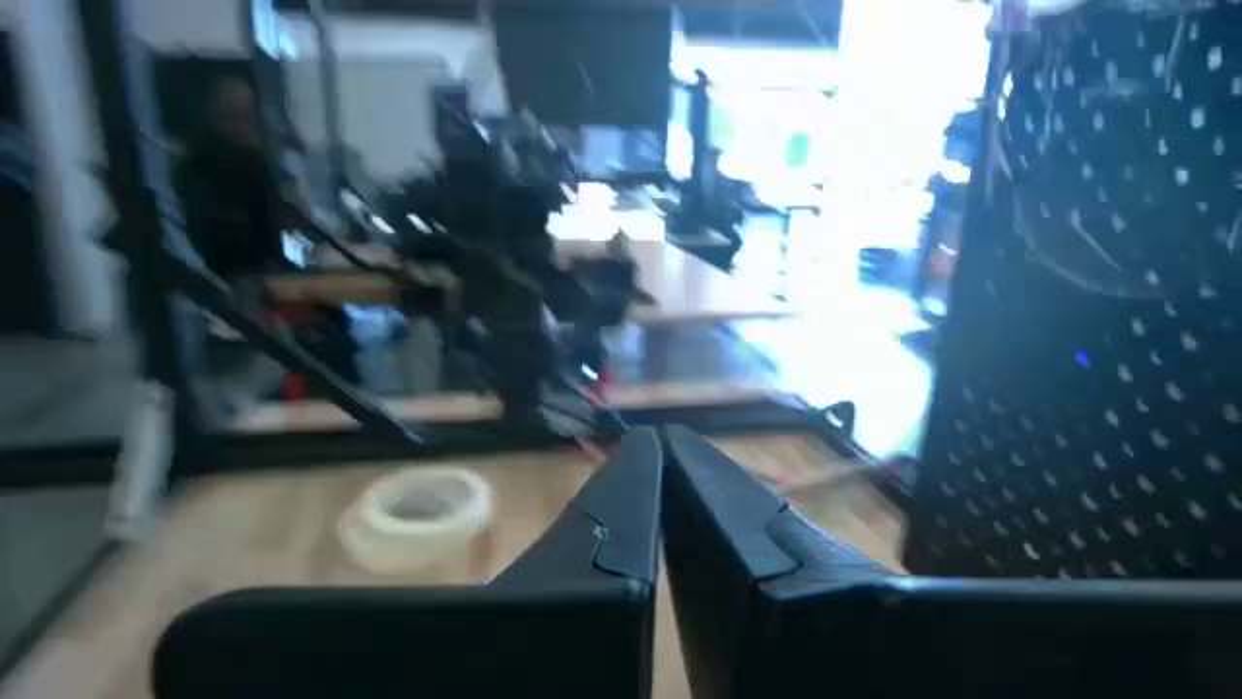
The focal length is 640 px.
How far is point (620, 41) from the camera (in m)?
4.091
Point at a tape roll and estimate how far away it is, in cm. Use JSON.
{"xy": [420, 513], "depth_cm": 57.7}
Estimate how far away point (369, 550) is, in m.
0.533
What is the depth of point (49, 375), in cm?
302.9
